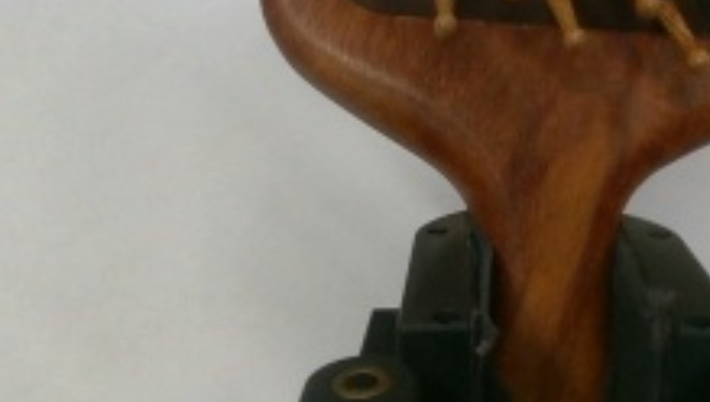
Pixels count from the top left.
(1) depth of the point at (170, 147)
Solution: The point at (170, 147) sits about 25.0 centimeters away.
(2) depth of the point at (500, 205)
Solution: The point at (500, 205) sits about 7.8 centimeters away.
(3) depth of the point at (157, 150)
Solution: The point at (157, 150) sits about 25.0 centimeters away.
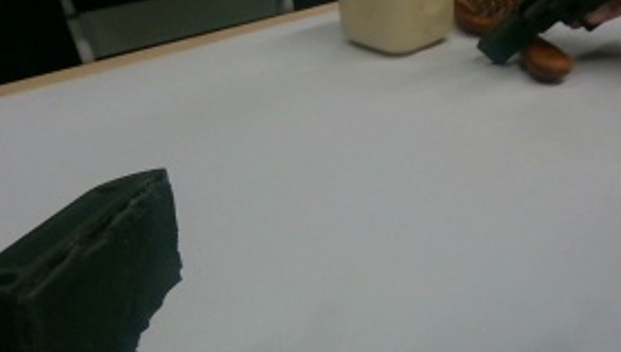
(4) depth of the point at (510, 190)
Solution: The point at (510, 190) sits about 23.8 centimeters away.
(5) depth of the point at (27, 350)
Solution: The point at (27, 350) sits about 6.2 centimeters away.
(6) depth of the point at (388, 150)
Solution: The point at (388, 150) sits about 28.2 centimeters away.
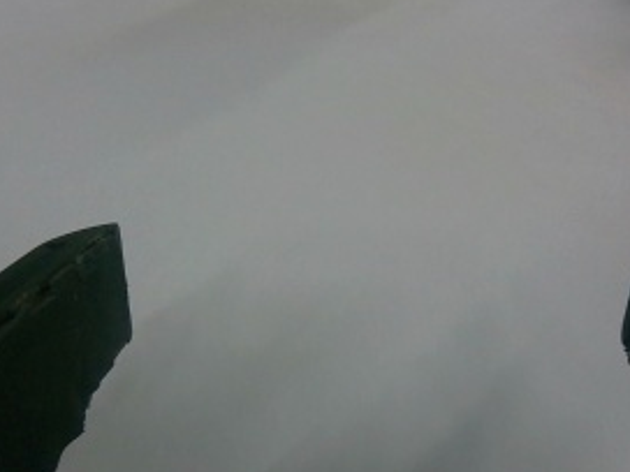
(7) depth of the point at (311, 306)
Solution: The point at (311, 306) sits about 16.7 centimeters away.
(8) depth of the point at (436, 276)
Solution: The point at (436, 276) sits about 17.8 centimeters away.
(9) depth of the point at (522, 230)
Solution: The point at (522, 230) sits about 19.5 centimeters away.
